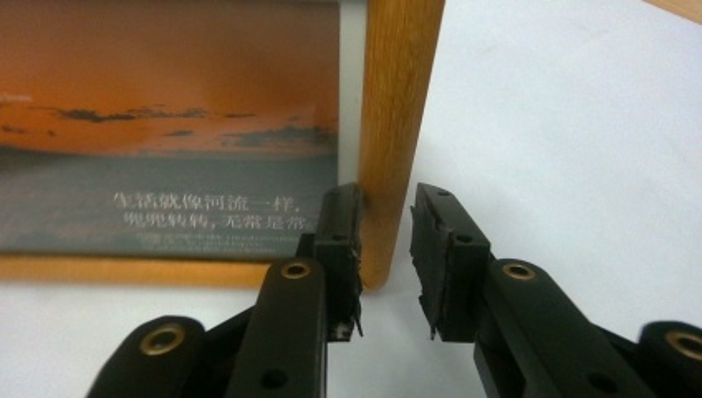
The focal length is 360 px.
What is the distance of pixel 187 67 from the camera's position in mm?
79

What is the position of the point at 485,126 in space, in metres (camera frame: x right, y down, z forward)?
(0.073, -0.039, 0.194)

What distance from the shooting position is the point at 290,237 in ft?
0.37

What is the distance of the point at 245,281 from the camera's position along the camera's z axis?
0.12m

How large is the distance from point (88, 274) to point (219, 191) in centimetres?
8.3

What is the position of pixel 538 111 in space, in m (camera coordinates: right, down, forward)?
(0.106, -0.049, 0.201)

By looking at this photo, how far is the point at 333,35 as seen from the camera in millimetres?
76

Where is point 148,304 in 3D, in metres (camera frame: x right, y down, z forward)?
(-0.079, 0.041, 0.140)

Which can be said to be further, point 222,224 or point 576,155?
point 576,155

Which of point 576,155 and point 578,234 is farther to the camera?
point 576,155

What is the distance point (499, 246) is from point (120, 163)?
0.480 feet

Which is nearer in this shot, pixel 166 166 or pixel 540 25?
pixel 166 166

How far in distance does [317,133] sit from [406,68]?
0.090 ft

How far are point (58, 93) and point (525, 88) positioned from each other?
0.708ft

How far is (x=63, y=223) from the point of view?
0.11m

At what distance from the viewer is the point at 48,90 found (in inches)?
3.21

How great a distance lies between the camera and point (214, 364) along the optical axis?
2.41 inches

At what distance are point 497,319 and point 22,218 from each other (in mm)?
135

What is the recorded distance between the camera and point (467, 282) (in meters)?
0.07

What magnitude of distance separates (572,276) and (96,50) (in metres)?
0.18

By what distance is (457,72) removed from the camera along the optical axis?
21.4cm

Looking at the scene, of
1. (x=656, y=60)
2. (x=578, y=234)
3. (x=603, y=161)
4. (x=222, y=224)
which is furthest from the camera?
(x=656, y=60)

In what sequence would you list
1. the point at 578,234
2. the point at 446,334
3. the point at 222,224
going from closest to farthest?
the point at 446,334 < the point at 222,224 < the point at 578,234
